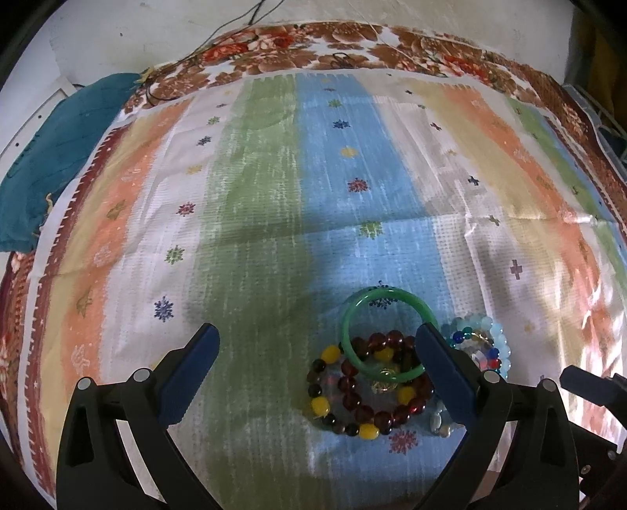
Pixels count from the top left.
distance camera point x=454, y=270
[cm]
About 18.5 cm
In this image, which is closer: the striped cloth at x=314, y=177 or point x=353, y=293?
Point x=353, y=293
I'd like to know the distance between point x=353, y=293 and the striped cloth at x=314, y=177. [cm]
About 13.0 cm
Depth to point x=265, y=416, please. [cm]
About 14.1 cm
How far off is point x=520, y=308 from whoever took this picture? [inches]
About 6.3 in
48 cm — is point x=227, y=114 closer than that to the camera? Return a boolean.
True
